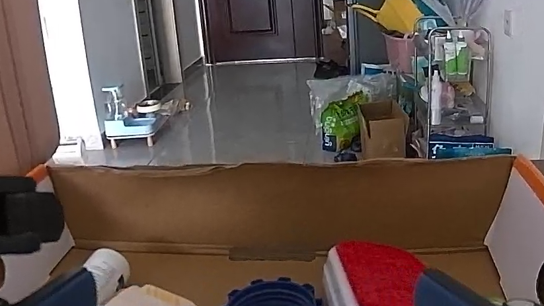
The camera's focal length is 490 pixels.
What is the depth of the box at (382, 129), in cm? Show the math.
Physical size ≈ 20.7 cm
Opposite edges: (361, 130), (408, 129)
Apparent size = sqrt((408 - 361)^2 + (130 - 129)^2) = 47 px
Distance from the camera = focal length * physical size / apparent size = 490 * 20.7 / 47 = 215.8 cm
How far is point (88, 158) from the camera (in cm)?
272.1
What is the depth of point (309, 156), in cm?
252.7
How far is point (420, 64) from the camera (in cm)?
202.2
